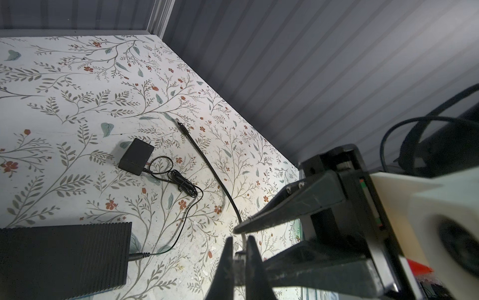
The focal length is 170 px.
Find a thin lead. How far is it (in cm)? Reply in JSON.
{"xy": [181, 182], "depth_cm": 31.9}
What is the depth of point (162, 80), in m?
0.465
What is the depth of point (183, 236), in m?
0.280
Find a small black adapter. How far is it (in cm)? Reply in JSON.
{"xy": [136, 155], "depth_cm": 27.8}
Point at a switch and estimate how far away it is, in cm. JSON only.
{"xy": [61, 259], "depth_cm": 17.1}
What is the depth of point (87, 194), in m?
0.234
